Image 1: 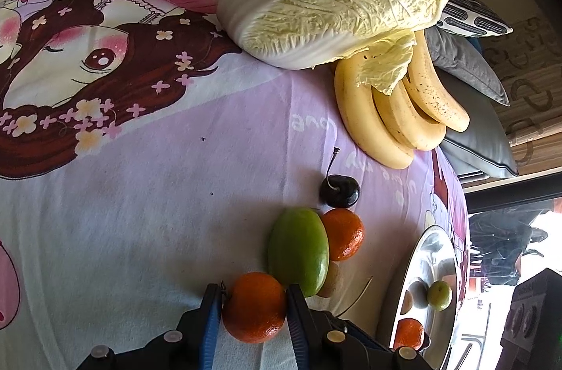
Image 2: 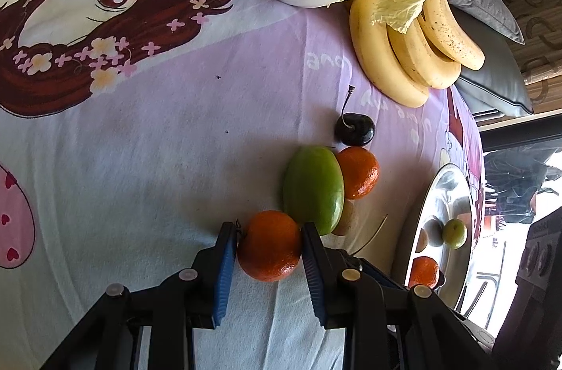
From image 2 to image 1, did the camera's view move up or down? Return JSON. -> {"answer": "up"}
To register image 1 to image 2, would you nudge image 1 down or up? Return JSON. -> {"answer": "up"}
